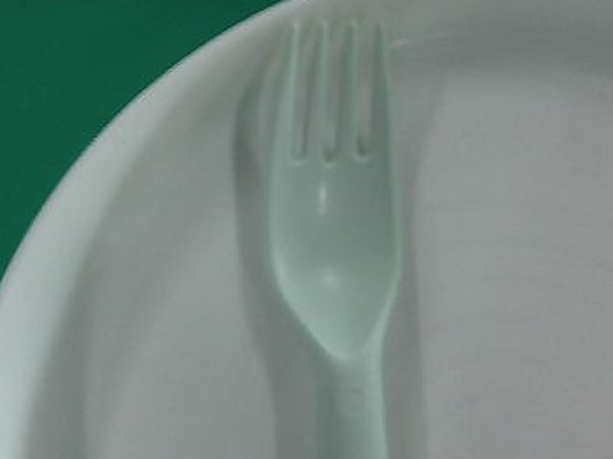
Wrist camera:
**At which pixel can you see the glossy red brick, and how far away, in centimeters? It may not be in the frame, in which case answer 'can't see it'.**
can't see it

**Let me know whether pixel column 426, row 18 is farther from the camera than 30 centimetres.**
no

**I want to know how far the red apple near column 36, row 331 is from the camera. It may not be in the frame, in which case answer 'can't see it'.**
can't see it

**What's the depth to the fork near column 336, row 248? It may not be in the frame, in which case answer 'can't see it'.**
14.2 centimetres

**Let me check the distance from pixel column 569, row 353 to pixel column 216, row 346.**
6.1 centimetres

